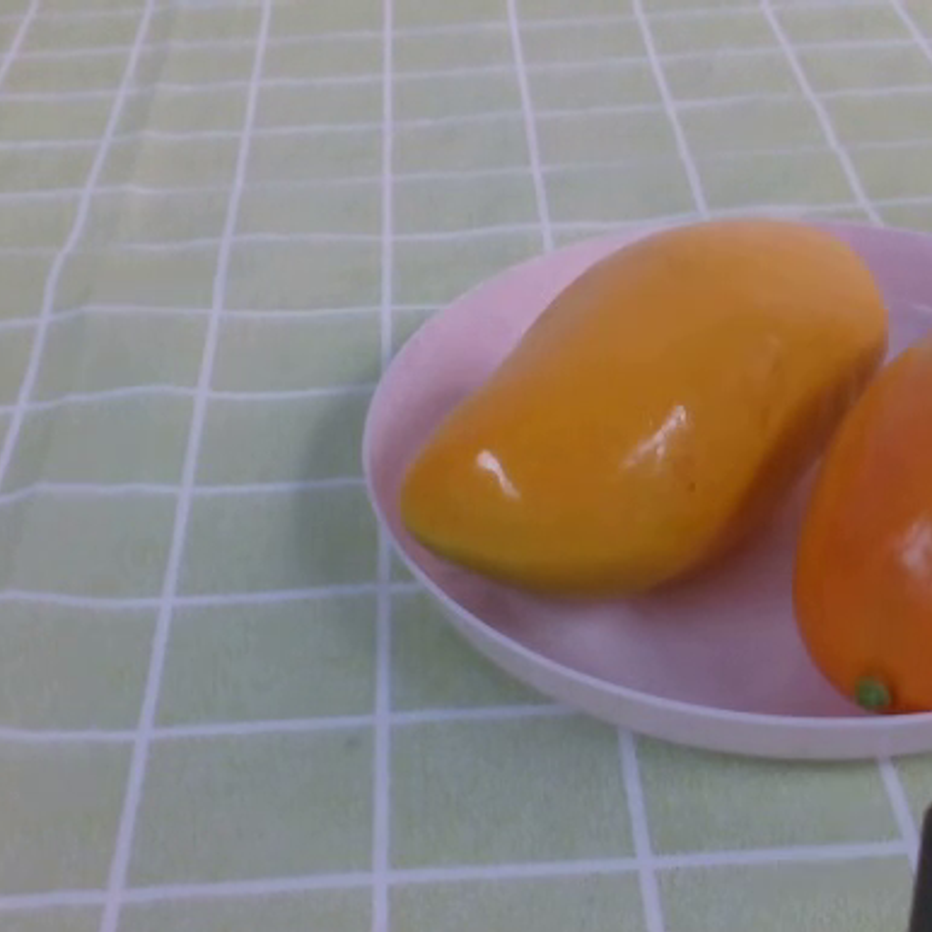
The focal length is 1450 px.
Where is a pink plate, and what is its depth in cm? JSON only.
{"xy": [701, 665], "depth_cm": 28.9}
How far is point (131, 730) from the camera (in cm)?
28.7
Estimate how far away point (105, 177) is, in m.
0.465
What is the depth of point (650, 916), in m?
0.248
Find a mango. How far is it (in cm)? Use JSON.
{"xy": [679, 387], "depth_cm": 27.7}
